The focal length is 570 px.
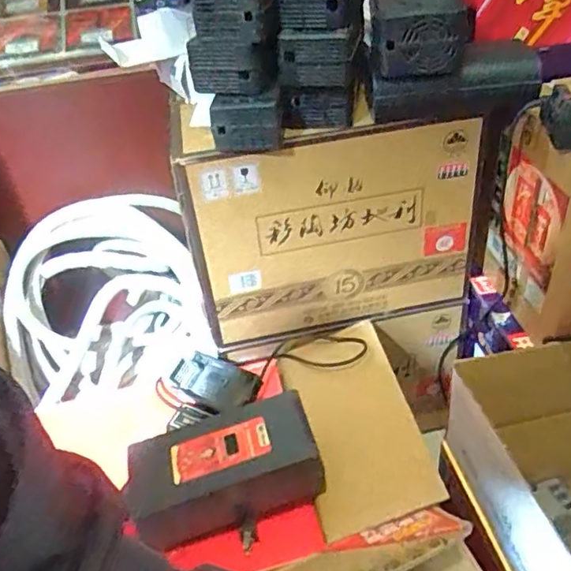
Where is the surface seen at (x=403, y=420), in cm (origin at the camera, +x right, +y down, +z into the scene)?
(14.5, 16.3, 72.6)

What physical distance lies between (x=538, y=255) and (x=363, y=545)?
15.54 inches

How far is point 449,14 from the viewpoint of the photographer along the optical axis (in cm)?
54.0

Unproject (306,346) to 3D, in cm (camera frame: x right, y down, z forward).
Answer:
(3.0, 8.6, 83.9)

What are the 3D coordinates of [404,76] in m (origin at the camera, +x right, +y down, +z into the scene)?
(0.131, -0.229, 0.598)

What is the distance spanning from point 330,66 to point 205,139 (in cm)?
18.8

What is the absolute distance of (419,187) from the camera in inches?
27.89

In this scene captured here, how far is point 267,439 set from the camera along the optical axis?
0.662m

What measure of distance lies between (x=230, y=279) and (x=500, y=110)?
1.317 feet

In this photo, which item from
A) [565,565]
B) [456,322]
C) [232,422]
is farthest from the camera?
[456,322]

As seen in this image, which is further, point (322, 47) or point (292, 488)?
point (292, 488)

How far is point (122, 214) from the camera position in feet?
3.572

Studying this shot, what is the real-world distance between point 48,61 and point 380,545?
2.894 ft

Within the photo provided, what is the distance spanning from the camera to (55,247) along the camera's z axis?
3.499 ft

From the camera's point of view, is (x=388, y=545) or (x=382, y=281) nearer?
(x=388, y=545)

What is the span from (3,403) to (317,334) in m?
0.553

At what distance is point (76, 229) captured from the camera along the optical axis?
106.2cm

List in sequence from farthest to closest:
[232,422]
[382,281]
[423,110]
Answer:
1. [382,281]
2. [232,422]
3. [423,110]

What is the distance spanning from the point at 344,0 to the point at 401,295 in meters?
0.429

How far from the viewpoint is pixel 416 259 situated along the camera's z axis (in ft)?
2.590

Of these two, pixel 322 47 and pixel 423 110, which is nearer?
pixel 322 47

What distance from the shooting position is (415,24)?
0.547 m

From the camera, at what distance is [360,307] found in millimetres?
836
